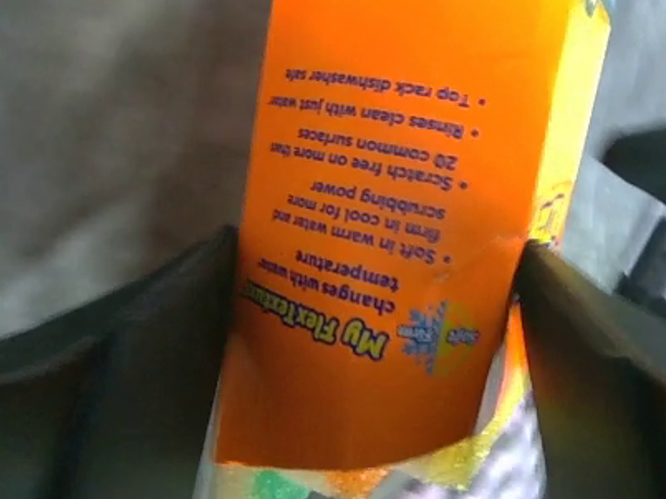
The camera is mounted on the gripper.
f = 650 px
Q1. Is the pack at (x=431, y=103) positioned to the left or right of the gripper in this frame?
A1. Right

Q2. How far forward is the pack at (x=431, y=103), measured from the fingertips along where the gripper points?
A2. Around 0.5 centimetres

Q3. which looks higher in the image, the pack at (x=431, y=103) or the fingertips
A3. The pack at (x=431, y=103)

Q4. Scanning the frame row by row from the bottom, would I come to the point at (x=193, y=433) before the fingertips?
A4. Yes

